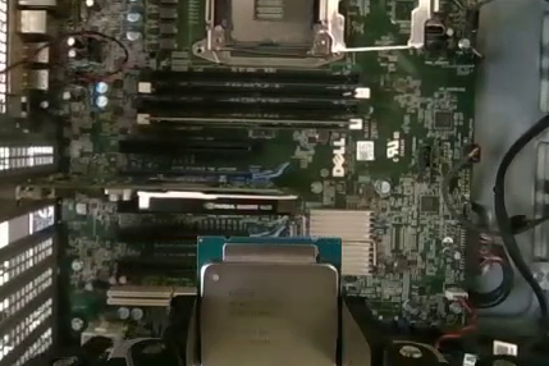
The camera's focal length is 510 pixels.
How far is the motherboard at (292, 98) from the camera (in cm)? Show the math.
True span ≈ 28.5 cm
Edges: (59, 106), (473, 93)
Span in the image = sqrt((473 - 59)^2 + (106 - 93)^2) = 414 px
Distance = focal length * true span / span in the image = 510 * 28.5 / 414 = 35.1 cm
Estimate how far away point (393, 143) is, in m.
0.349
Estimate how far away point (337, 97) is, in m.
0.344
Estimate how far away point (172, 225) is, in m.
0.351
